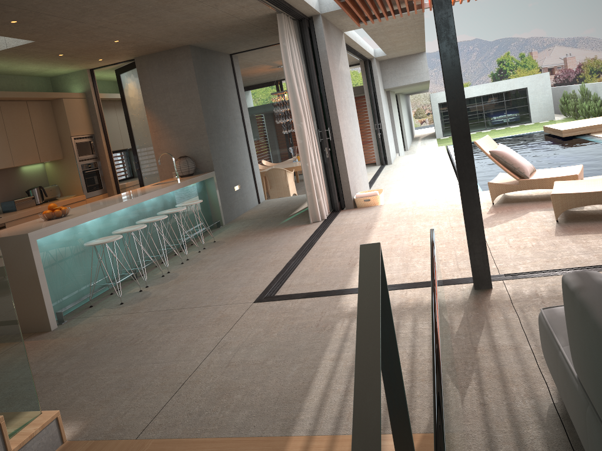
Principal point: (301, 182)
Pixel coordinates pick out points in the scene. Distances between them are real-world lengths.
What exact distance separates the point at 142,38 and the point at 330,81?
274cm

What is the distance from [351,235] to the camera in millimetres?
6289

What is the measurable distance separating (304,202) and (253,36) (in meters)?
3.02

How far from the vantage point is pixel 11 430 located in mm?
2524

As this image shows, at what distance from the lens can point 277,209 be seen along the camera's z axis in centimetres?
918

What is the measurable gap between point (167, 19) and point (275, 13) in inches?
60.1

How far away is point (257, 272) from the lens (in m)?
5.31

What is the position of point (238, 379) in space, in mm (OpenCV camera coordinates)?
(-370, 1169, 3067)

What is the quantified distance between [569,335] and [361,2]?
563 centimetres

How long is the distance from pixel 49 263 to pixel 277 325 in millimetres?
2501

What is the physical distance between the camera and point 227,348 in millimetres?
3545

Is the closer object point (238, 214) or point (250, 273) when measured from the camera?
point (250, 273)

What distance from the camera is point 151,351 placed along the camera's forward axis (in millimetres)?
3735

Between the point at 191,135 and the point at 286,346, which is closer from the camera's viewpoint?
the point at 286,346

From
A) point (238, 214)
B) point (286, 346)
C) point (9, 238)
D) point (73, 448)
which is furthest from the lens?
point (238, 214)

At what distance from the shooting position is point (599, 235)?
4571mm

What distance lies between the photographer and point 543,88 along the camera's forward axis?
30.3m

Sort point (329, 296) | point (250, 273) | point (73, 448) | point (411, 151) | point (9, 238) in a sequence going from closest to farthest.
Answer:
point (73, 448)
point (329, 296)
point (9, 238)
point (250, 273)
point (411, 151)

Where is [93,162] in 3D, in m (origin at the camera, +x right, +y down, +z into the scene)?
(-3.50, -0.33, 8.77)

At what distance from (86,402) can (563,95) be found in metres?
31.2

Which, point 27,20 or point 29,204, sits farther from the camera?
point 29,204

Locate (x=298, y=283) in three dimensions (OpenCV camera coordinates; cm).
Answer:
(-2, 93, 477)

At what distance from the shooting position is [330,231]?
22.1ft
